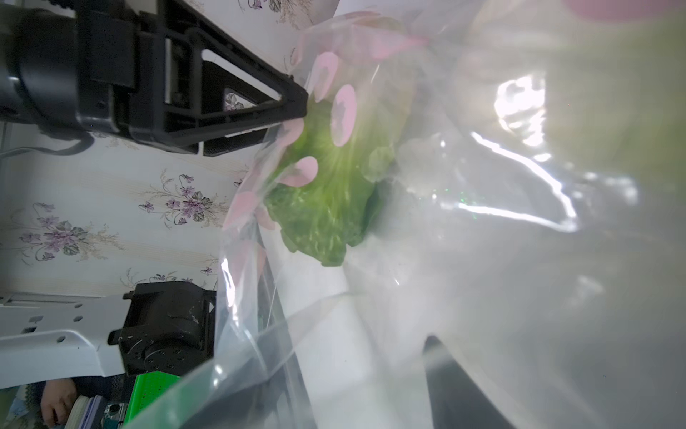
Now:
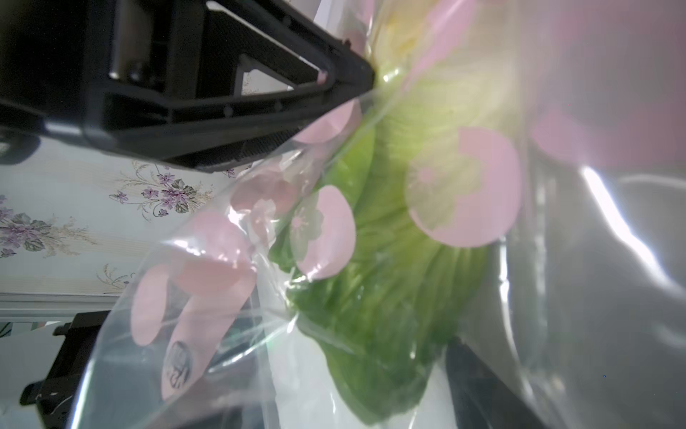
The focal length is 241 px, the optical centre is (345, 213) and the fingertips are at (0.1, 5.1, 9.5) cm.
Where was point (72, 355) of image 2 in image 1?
[136, 313]
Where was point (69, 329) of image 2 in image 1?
[133, 295]
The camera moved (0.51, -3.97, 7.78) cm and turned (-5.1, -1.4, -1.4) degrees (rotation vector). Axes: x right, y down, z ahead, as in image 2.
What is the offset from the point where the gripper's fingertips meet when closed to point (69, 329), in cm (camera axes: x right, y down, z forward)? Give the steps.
Same point in image 1: (133, 295)
Lens distortion: small
With the camera's turn undone = (133, 295) rotated by (5.1, 1.4, 1.4) degrees = (147, 265)
Parallax in x = 147 - 69 = 78 px
Pixels from centre = 147 - 345 = -198 px
Depth = (focal length * move right - pixels from centre * move ahead) / parallax = (241 * 0.51 - (-198) * 7.78) / 78 = (122.91 - (-1540.44)) / 78 = 1663.35 / 78 = 21.3 cm
Right of the camera ~ -24.4 cm
Down from the camera ~ 9.6 cm
Offset = (right, down, depth) - fingertips = (-24.4, 9.6, 21.3) - (0.1, 5.1, 9.5) = (-24.5, 4.5, 11.8) cm
Between the fingers? no
